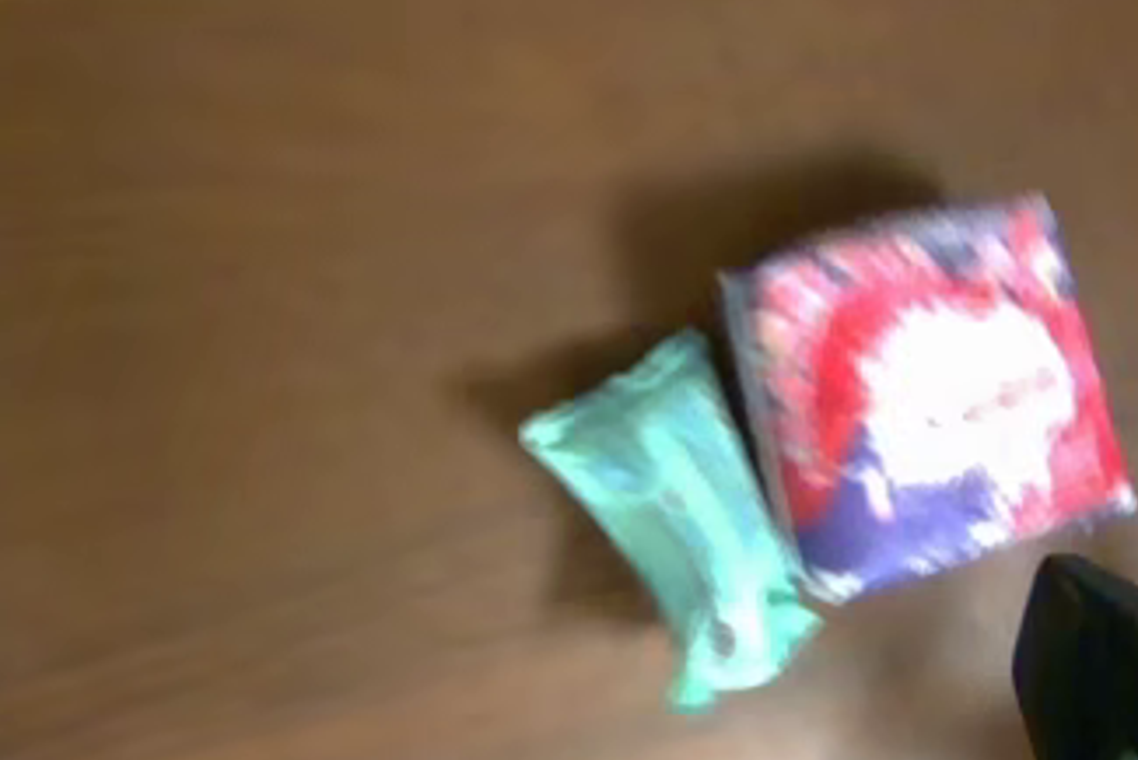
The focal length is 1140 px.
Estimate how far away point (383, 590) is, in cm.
41.7
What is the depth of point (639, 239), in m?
0.452
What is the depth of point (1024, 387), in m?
0.410
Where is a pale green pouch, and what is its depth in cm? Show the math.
Pixel: (639, 446)
Edges: (608, 382), (774, 675)
Size in pixels = sqrt((774 - 608)^2 + (675 - 382)^2) = 337 px
Actual size ≈ 11.9 cm
Distance = focal length * actual size / size in pixels = 1140 * 11.9 / 337 = 40.3 cm
